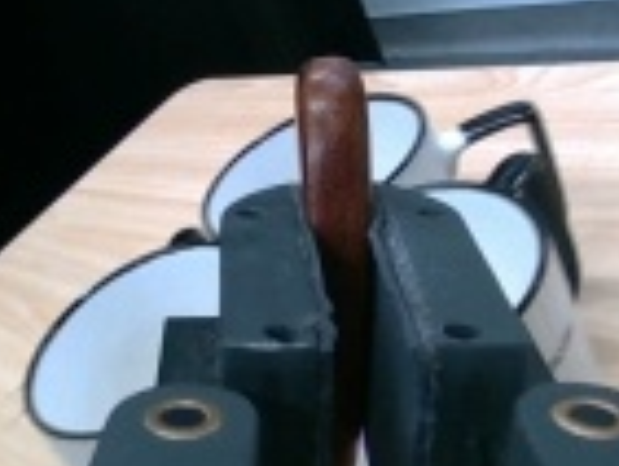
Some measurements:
If I'm looking through this camera, how far away is the spot at (x=590, y=54)?
Answer: 1.69 meters.
Which of the spot at (x=515, y=419) and the spot at (x=186, y=173) is at the front, depth-wise?
Answer: The spot at (x=515, y=419).
How far does the spot at (x=291, y=59) lie from the point of view of this shot?
Answer: 1.73 meters.
